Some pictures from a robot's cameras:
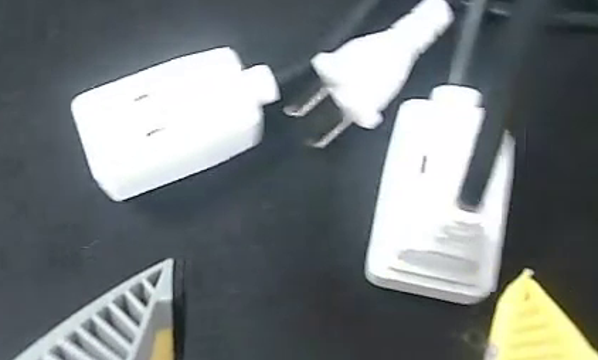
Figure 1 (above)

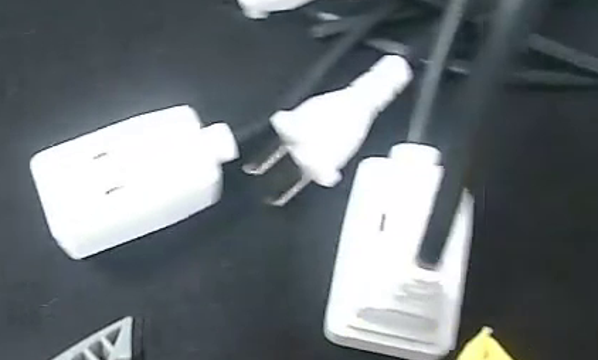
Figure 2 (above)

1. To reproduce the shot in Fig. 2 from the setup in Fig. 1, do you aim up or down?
up
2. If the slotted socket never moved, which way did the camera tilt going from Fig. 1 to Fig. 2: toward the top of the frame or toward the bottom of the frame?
toward the top of the frame
